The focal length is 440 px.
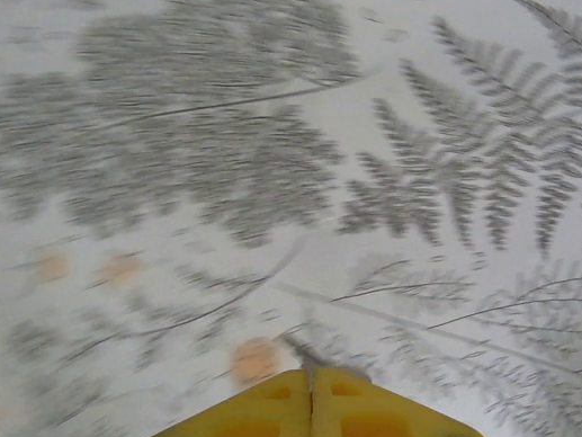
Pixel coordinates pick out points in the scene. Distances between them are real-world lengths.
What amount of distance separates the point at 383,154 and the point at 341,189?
0.02 metres

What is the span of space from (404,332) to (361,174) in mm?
66

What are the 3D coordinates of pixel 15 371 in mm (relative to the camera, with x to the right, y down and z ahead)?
(-116, 64, 186)

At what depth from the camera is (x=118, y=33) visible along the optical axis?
0.17 m

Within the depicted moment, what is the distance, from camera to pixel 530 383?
17.4 centimetres

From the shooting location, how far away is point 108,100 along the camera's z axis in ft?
0.58

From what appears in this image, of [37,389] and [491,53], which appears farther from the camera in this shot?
[37,389]

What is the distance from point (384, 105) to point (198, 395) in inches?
5.50

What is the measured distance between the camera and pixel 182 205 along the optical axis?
0.18 metres

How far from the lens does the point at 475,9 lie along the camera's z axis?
6.51 inches

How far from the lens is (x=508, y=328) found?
173 mm

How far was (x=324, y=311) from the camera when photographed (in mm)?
177

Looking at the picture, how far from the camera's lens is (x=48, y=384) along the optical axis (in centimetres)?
18.6

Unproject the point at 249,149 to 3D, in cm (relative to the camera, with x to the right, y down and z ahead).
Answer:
(-1.6, -2.7, 17.4)

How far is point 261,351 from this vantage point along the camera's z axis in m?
0.18

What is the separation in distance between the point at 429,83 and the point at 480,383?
0.400ft

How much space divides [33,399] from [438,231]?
183mm

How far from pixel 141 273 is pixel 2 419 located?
8.9 cm

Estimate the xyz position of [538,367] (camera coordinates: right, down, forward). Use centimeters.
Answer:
(10.1, 6.1, 17.3)
